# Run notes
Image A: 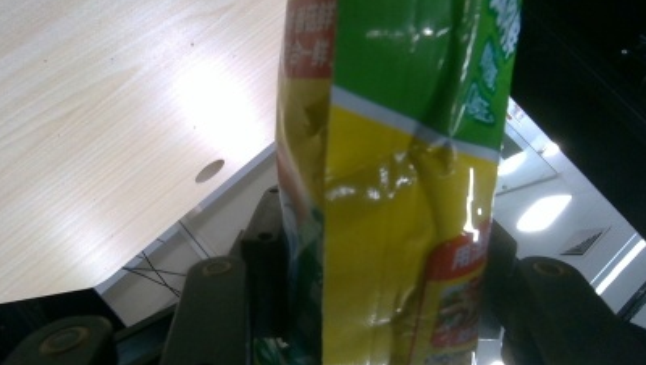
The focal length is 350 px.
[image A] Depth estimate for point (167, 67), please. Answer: 276 mm
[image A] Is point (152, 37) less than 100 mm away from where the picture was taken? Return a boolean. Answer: false
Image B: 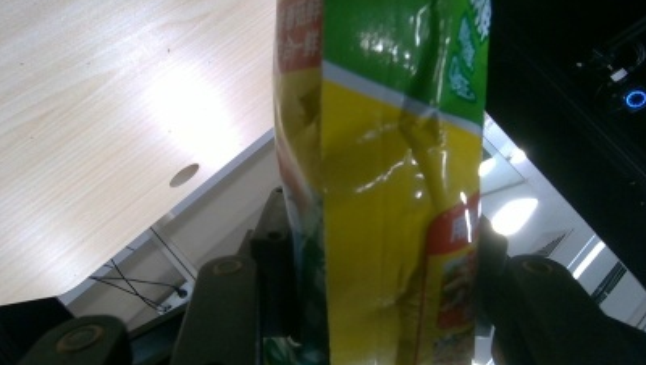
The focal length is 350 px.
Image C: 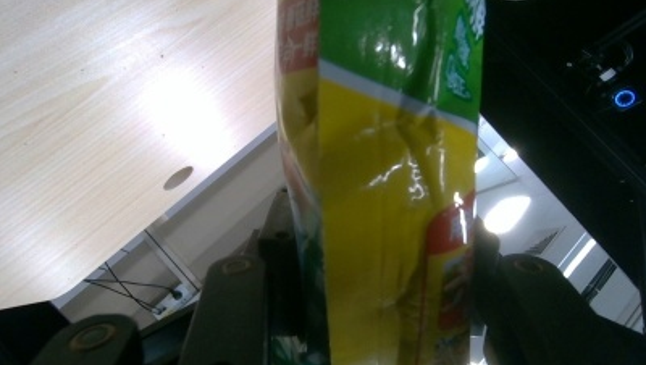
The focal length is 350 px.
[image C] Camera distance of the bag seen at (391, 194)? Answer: 63 mm
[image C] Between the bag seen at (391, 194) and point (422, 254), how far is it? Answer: 14 mm
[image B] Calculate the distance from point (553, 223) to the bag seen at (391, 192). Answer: 3112 mm
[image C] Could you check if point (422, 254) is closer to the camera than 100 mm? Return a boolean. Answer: true
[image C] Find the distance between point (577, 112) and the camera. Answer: 1258 mm
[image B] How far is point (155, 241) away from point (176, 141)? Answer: 1969 mm
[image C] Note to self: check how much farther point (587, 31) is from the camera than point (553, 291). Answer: 1103 mm
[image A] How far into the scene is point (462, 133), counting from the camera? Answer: 61 mm
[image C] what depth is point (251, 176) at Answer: 2347 mm
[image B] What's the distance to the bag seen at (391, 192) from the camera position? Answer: 62 mm
